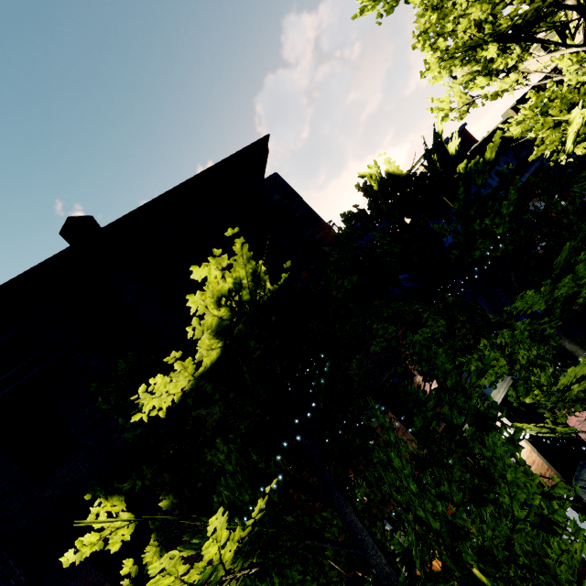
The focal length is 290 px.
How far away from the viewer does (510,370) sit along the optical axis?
204 inches

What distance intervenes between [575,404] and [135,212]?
11270mm

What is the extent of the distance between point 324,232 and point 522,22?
341 inches

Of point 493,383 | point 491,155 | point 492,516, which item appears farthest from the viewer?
point 493,383

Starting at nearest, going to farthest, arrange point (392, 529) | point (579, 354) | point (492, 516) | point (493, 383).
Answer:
point (492, 516), point (493, 383), point (392, 529), point (579, 354)

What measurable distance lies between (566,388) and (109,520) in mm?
9605

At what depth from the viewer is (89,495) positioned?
3367 millimetres

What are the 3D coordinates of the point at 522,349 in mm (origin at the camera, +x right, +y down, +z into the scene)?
(3975, 976, 5078)

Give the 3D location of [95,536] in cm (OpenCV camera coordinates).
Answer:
(-221, 272, 328)

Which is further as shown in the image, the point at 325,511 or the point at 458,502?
the point at 325,511

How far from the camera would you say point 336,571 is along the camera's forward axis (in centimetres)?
467

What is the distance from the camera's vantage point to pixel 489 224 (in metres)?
4.95

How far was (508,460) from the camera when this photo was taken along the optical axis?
3.10 meters

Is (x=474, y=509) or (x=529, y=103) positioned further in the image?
(x=529, y=103)

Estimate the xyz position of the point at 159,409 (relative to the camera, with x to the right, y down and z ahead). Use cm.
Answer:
(-159, 140, 351)

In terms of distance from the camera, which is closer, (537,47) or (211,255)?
(211,255)

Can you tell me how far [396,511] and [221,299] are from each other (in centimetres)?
449

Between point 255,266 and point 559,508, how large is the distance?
4.15 metres

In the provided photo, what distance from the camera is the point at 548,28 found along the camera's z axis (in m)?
10.4

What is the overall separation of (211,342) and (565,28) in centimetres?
4833

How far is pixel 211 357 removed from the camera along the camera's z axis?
3568 millimetres

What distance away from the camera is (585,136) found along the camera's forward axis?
434 cm

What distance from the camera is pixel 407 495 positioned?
298 cm
